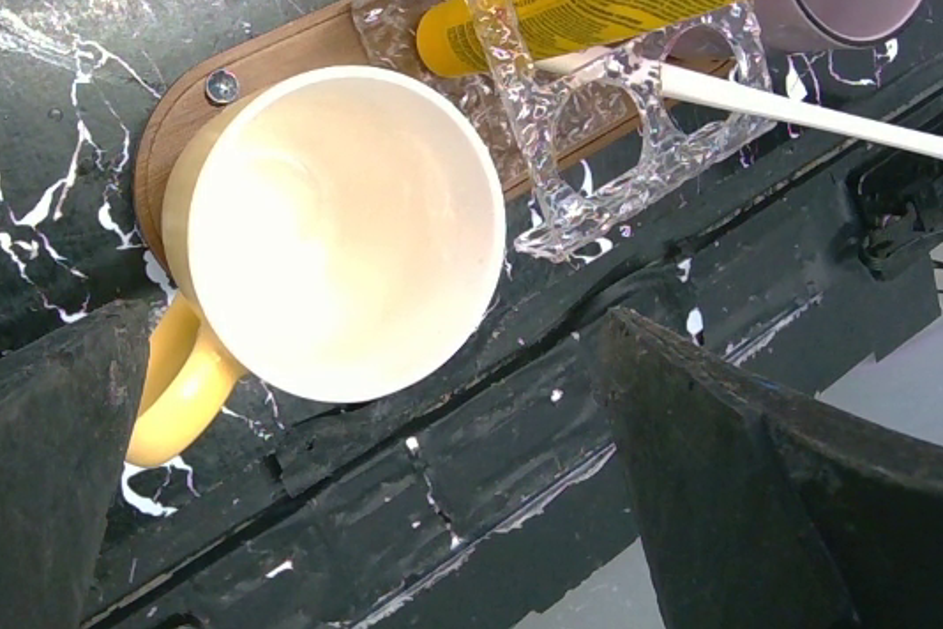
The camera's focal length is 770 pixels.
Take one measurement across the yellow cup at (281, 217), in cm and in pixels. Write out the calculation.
True size ≈ 7.4 cm
Endpoints: (246, 100), (338, 402)
Size in the image = √((338 - 246)² + (402 - 100)²) = 316 px
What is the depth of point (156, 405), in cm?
17.6
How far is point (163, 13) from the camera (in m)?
0.284
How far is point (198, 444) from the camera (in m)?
0.302
